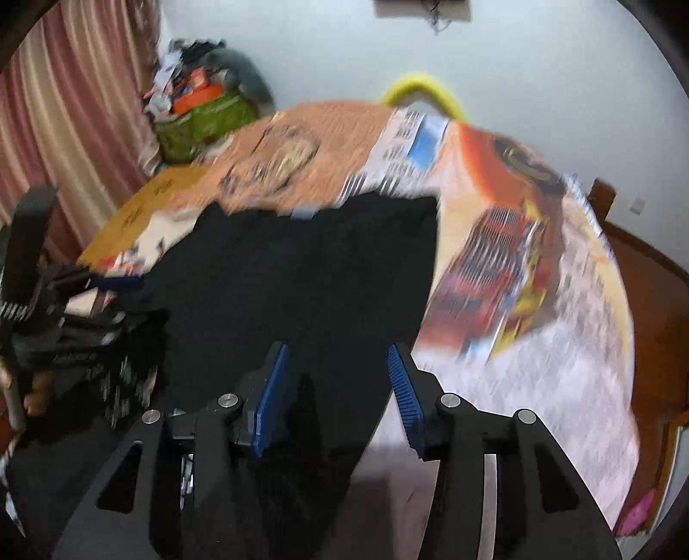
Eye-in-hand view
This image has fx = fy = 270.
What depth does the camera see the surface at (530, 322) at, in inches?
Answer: 6.0 inches.
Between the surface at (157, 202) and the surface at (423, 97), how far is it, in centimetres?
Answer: 116.3 centimetres.
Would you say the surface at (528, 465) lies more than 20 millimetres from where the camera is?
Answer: Yes.
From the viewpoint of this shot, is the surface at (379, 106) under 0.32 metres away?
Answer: No.
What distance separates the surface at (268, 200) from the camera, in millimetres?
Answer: 433 millimetres.
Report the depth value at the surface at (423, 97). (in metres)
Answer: 0.955 metres.
